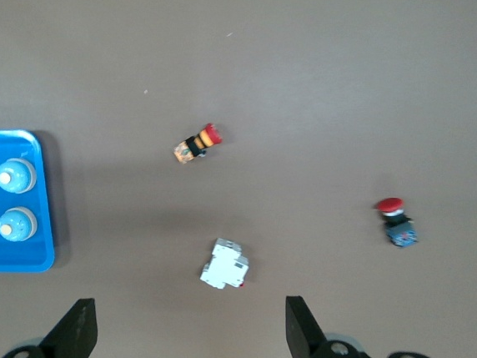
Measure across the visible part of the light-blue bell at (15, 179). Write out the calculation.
Actual size ~ 6.1 cm
Edges: (15, 158), (15, 193)
Size in the image = 193 - 158 = 35 px
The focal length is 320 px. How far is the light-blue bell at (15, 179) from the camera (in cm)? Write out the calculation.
Distance from the camera = focal length * actual size / size in the image = 320 * 6.1 / 35 = 55.8 cm
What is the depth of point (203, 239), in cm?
58.9
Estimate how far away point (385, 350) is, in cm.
59.3
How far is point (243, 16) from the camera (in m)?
0.51
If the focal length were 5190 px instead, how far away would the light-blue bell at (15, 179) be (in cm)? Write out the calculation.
Distance from the camera = focal length * actual size / size in the image = 5190 * 6.1 / 35 = 904.5 cm
